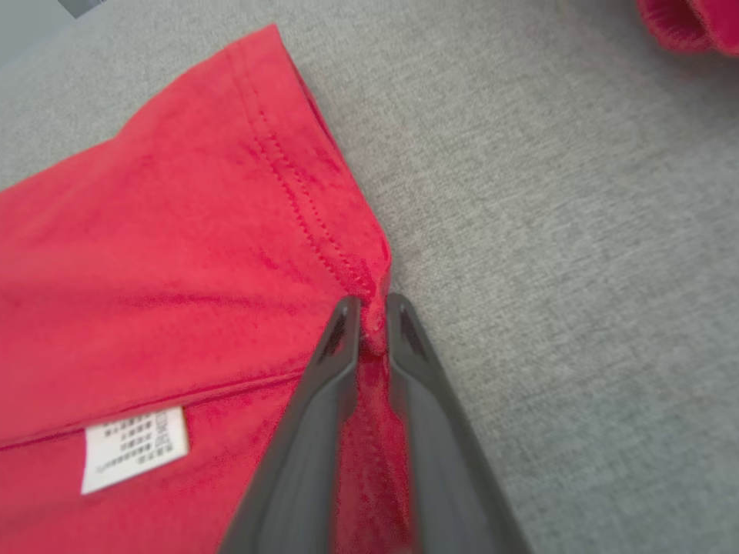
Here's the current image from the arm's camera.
(1) If the red garment located at (x=125, y=291) were shoved to the right across the picture, would it head toward the middle or the edge?
Solution: The middle
(2) Which half of a non-mirrored copy of this photo contains the small white label located at (x=135, y=443), right or left?
Solution: Left
